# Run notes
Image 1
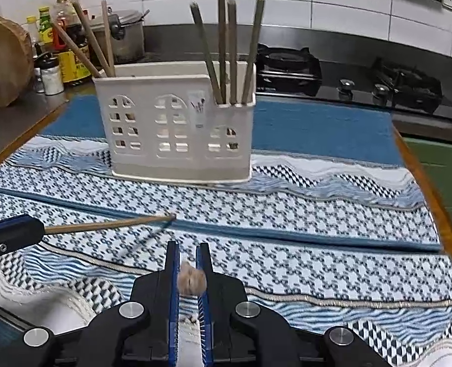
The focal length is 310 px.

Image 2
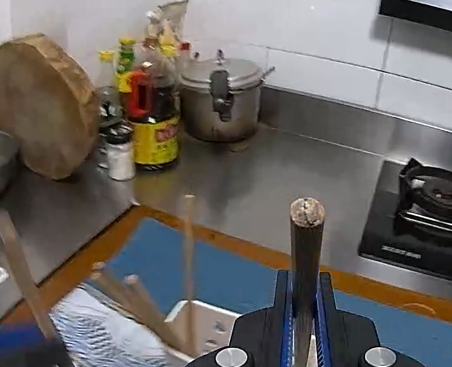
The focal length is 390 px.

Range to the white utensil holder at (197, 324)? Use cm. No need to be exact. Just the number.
35

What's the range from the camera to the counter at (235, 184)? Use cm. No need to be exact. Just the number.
85

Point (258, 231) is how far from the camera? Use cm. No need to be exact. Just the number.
71

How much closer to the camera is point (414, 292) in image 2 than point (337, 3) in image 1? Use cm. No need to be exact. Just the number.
40

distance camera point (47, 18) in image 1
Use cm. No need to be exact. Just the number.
78

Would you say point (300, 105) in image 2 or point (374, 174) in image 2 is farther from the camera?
point (300, 105) in image 2

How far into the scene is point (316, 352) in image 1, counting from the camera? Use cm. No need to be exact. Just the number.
7

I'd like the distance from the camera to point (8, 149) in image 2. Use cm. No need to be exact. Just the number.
80

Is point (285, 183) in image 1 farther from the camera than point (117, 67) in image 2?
no

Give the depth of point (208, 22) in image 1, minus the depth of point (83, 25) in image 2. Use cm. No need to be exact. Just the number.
21

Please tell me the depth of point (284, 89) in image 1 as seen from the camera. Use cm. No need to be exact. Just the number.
82

